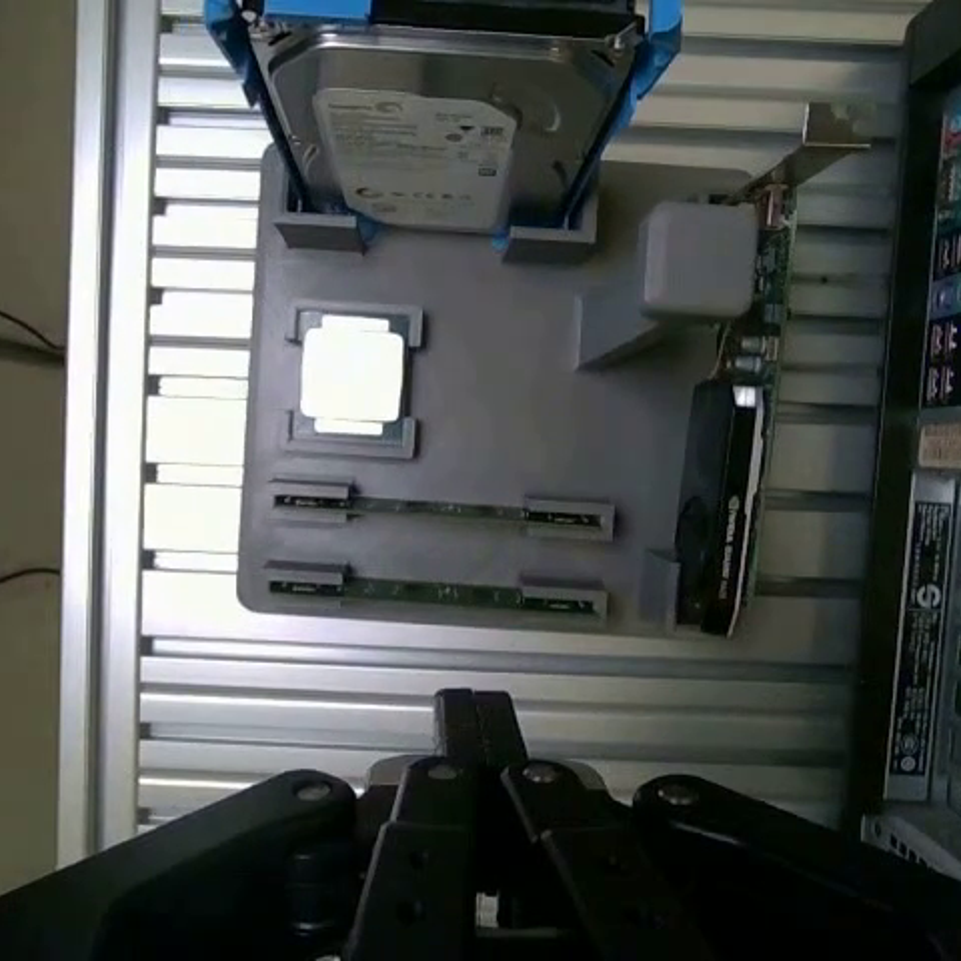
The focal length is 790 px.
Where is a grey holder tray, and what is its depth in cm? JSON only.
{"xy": [475, 431], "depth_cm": 34.5}
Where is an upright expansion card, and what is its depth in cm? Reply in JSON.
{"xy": [729, 491], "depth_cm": 27.2}
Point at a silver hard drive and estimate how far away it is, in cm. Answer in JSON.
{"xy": [441, 119], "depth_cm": 23.4}
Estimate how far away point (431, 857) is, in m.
0.09
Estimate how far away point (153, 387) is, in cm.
36.0
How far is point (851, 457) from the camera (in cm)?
35.2
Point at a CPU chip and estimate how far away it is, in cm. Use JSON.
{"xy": [357, 373], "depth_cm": 33.2}
